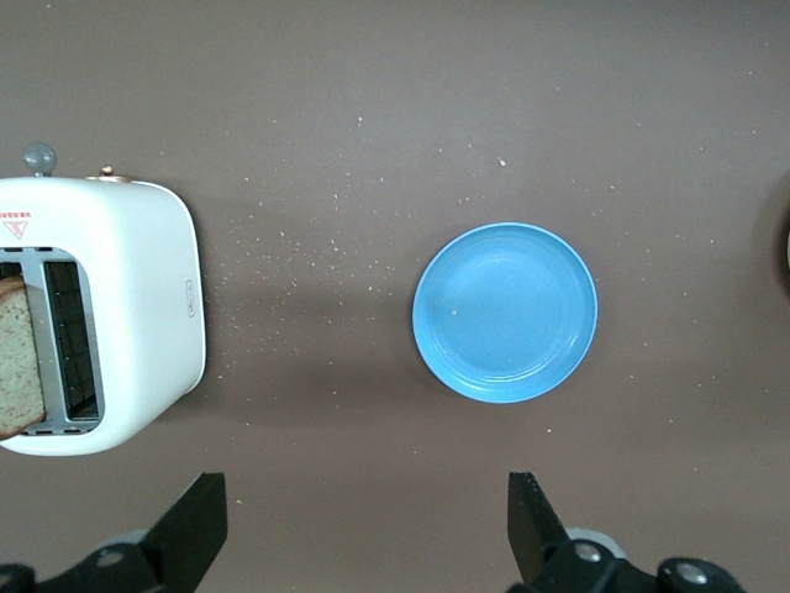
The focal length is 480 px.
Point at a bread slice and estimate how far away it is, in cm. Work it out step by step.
Pixel: (20, 383)
Edge pixels: (22, 279), (22, 430)
Apparent size = 430 − 279 = 151 px
Physical size ≈ 11.3 cm
Distance from the camera = focal length × physical size ÷ apparent size = 480 × 11.3 ÷ 151 = 35.9 cm
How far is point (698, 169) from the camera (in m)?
0.508
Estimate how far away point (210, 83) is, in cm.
48.1
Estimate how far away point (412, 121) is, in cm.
49.3
